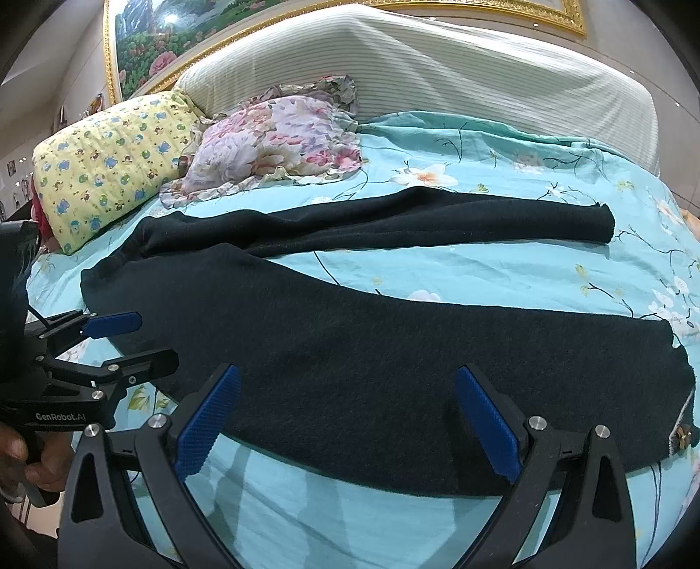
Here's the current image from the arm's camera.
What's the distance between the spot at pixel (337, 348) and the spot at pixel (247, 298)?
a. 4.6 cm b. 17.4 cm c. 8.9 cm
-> c
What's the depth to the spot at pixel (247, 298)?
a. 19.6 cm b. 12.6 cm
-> a
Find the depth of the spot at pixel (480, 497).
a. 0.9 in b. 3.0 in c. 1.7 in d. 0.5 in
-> b
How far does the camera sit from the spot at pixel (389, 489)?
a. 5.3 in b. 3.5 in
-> b
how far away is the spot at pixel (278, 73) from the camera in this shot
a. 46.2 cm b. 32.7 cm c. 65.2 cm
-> a
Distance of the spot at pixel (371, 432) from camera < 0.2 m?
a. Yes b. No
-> a
